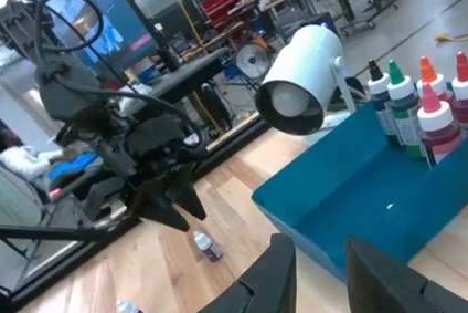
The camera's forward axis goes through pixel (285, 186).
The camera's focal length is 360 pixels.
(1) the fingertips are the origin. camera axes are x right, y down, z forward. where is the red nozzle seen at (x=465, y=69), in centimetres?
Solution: (15.1, -12.5, 21.1)
